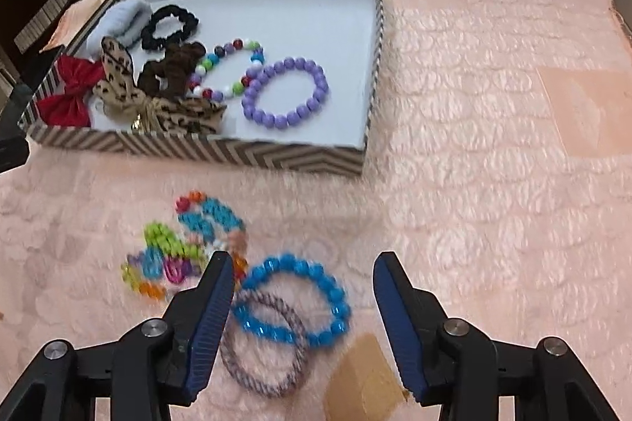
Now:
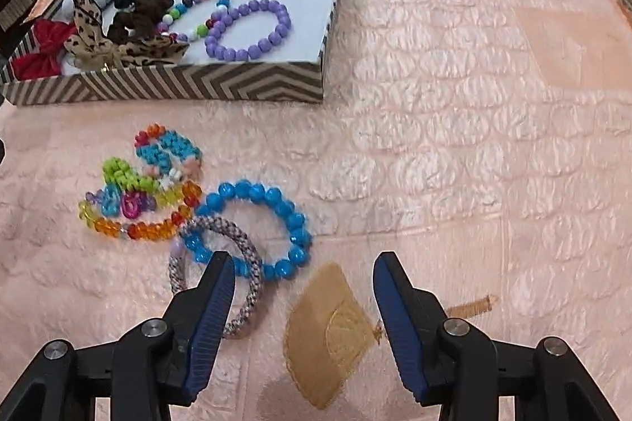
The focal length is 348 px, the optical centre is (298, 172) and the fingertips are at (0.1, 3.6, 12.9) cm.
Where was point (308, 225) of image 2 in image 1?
[348, 298]
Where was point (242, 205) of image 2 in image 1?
[286, 278]
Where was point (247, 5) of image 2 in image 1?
[283, 63]
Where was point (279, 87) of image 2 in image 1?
[322, 164]
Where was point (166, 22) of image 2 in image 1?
[199, 74]
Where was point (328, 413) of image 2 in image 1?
out of view
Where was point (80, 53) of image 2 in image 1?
[110, 101]
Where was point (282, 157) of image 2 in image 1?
[323, 232]
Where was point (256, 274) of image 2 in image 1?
[303, 345]
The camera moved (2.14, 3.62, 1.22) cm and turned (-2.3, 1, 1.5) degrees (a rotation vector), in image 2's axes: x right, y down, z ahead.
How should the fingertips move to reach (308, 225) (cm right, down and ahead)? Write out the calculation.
Match in image 1: (348, 298)
Lens distortion: too large to triangulate
Depth by eye ≈ 18.0 cm
Right of the camera = (x − centre x) × depth / focal length = (308 − 298) × 18.0 / 348 = 0.5 cm
Down from the camera = (y − centre y) × depth / focal length = (225 − 172) × 18.0 / 348 = 2.7 cm
Offset = (right, down, depth) − fingertips = (0.5, 2.7, 18.0) − (0.1, 3.6, 12.9) = (0.4, -0.9, 5.1) cm
Would closing now pinch that exact spot? no
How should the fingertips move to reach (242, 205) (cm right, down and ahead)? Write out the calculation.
Match in image 1: (286, 278)
Lens distortion: small
Without the rotation = (286, 278) rotated by (2.3, -1, -1.5) degrees = (283, 263)
Parallax in y = 263 − 205 = 58 px
Pixels from centre = 263 − 172 = 91 px
Depth = (focal length × move down − pixels from centre × move ahead) / parallax = (348 × 3.62 − 91 × 1.22) / 58 = (1259.76 − 111.02) / 58 = 1148.74 / 58 = 19.8 cm
Right of the camera = (x − centre x) × depth / focal length = (242 − 298) × 19.8 / 348 = -3.2 cm
Down from the camera = (y − centre y) × depth / focal length = (205 − 172) × 19.8 / 348 = 1.9 cm
Offset = (right, down, depth) − fingertips = (-3.2, 1.9, 19.8) − (0.1, 3.6, 12.9) = (-3.3, -1.7, 6.9) cm
Would closing now pinch that exact spot? no
